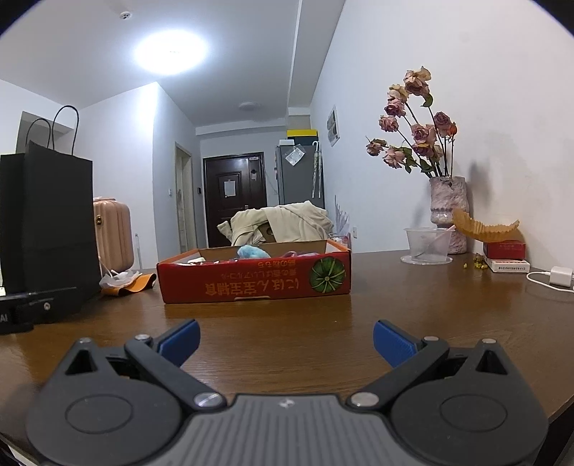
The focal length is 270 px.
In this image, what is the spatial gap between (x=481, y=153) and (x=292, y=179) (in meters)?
2.698

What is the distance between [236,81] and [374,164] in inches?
96.00

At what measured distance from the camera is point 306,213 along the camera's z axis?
4.376 feet

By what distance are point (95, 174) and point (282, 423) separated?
354.1cm

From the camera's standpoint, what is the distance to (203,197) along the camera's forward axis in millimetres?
4715

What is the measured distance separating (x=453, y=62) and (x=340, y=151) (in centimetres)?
168.7

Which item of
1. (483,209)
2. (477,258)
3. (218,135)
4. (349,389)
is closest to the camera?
(349,389)

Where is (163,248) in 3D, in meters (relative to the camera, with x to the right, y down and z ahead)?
(-1.471, -0.122, 2.898)

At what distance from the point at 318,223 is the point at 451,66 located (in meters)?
0.953

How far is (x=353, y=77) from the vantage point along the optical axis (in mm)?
1560

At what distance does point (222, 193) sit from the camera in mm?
4746

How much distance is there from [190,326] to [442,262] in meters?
0.638

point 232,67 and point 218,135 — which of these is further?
point 218,135

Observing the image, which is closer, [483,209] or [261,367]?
[261,367]

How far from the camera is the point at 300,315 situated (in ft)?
1.155

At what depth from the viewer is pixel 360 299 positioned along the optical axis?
394 mm

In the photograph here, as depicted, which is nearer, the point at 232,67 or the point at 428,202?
the point at 428,202

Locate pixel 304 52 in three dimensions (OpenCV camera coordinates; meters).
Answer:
(0.163, -2.069, 2.091)

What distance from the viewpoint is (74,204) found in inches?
16.81

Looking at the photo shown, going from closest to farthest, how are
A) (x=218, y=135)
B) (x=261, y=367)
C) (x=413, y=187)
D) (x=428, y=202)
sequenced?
(x=261, y=367) < (x=428, y=202) < (x=413, y=187) < (x=218, y=135)

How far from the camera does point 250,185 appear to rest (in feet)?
15.637

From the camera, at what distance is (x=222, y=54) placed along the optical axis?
2.157m

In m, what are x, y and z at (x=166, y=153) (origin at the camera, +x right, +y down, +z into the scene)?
(-1.557, -1.350, 2.988)
